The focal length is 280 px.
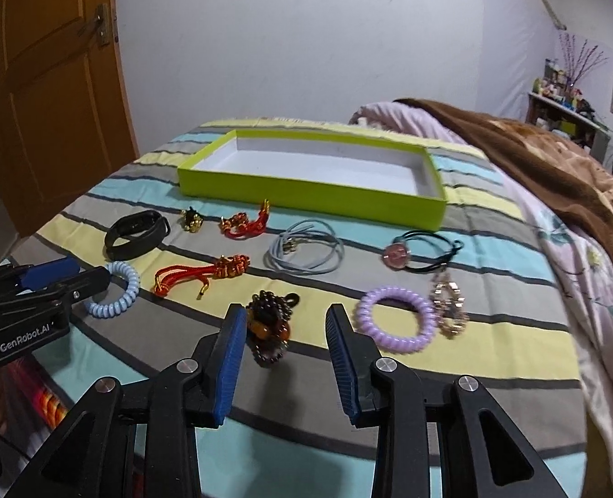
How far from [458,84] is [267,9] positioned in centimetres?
121.9

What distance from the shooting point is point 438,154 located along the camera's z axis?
403 mm

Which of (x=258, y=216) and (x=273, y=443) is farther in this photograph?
(x=258, y=216)

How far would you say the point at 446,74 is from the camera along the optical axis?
1.304 m

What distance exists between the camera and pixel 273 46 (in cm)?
107.1

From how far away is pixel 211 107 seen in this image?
1.201 meters

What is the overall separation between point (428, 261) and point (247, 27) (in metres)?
1.341

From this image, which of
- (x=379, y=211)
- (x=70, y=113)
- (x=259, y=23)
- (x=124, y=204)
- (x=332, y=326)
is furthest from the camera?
(x=259, y=23)

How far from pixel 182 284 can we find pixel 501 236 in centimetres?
30.0

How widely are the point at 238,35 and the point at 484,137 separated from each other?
3.713 ft

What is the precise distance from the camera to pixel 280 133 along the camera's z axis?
0.375 metres

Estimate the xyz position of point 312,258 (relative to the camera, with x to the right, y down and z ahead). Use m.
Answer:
(0.005, 0.008, 0.218)

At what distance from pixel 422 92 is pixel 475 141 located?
1.063 metres

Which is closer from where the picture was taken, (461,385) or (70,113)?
(461,385)

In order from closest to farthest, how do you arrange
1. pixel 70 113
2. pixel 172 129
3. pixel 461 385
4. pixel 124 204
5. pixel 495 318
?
pixel 461 385 < pixel 495 318 < pixel 124 204 < pixel 70 113 < pixel 172 129

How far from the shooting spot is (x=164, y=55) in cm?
96.1

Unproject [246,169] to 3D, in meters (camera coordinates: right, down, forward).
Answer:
(-0.075, -0.102, 0.342)

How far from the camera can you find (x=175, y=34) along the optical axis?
2.980ft

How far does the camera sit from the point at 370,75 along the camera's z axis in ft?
4.116

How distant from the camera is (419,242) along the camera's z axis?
23.3 centimetres

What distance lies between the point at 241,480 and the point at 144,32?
1.536 metres

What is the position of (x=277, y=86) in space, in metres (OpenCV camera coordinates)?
(-0.131, -0.804, 1.209)

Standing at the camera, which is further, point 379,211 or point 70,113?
point 70,113
